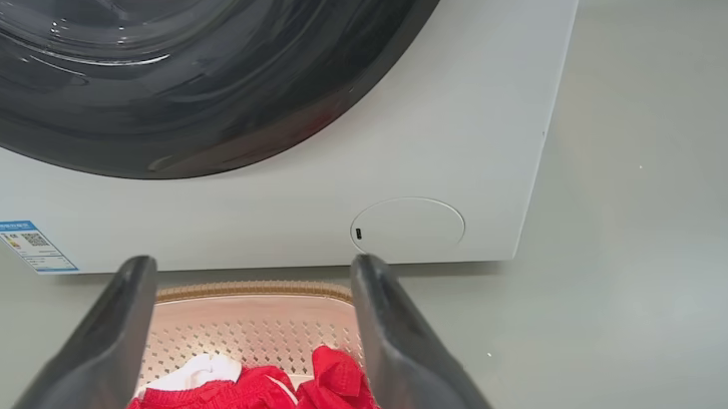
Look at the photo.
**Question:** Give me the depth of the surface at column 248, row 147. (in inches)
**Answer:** 15.6 inches.

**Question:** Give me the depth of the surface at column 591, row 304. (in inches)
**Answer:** 21.6 inches.

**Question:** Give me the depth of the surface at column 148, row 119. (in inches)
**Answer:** 14.9 inches.

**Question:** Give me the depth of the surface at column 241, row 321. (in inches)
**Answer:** 17.3 inches.

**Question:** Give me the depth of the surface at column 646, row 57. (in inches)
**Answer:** 32.9 inches.

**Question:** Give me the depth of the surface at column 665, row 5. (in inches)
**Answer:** 36.5 inches.

